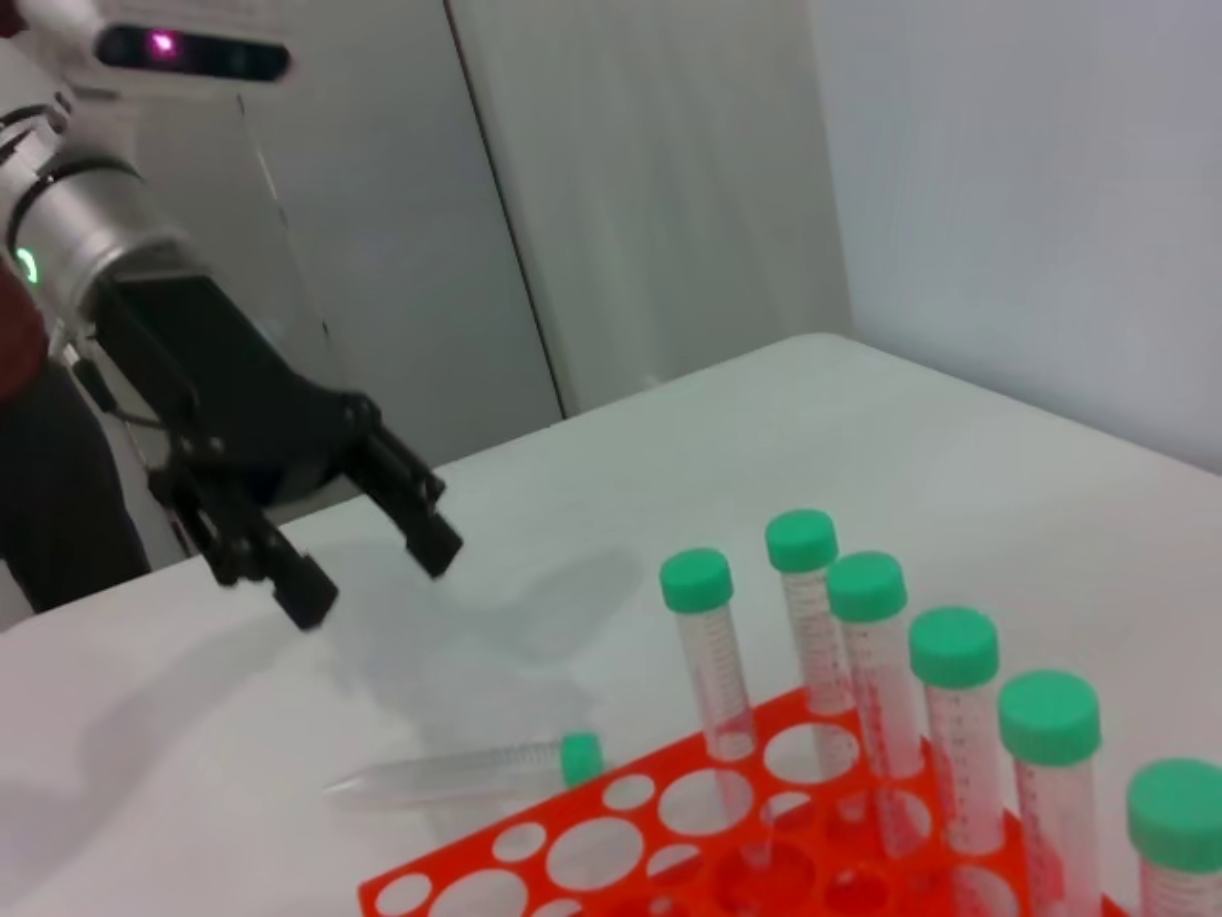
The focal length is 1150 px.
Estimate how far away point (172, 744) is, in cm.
54.8
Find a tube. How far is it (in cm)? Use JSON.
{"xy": [459, 774], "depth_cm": 47.7}
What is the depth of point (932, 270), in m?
0.711
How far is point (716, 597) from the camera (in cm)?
33.2
